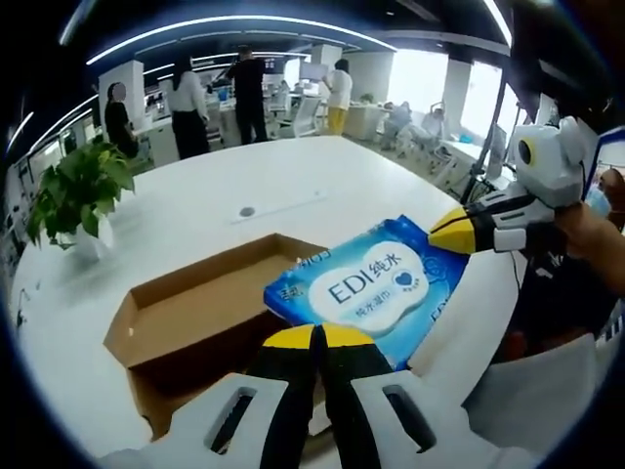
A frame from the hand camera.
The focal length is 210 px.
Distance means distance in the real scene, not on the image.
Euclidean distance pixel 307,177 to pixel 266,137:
2328mm.
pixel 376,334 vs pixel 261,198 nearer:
Pixel 376,334.
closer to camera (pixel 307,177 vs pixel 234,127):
Pixel 307,177.
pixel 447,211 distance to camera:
593mm.
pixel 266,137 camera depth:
2572mm.
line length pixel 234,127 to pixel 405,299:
3063mm.
